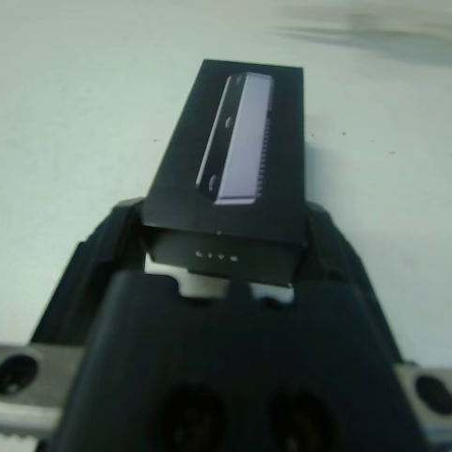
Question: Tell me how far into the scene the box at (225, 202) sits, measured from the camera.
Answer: 9.4 cm

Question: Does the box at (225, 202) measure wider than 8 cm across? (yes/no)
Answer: No

